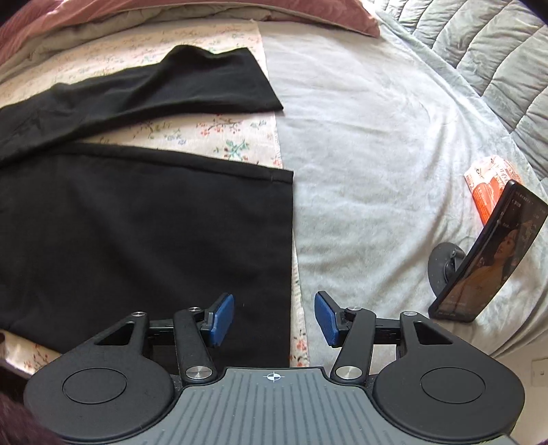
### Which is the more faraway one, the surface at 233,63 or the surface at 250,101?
The surface at 233,63

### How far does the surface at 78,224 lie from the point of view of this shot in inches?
8.4 inches

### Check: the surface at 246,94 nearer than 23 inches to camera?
Yes

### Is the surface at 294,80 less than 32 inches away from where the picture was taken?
Yes

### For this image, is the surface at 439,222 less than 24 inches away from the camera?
Yes

